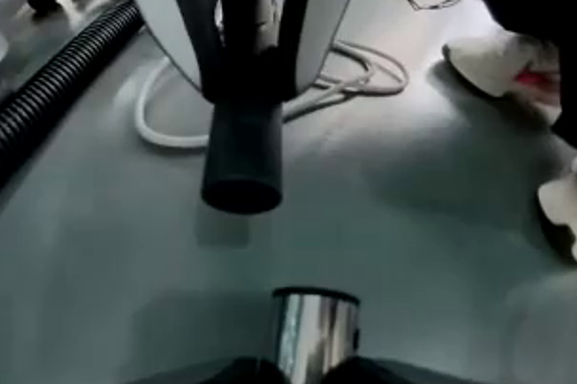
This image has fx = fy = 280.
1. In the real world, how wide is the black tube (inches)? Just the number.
1.1
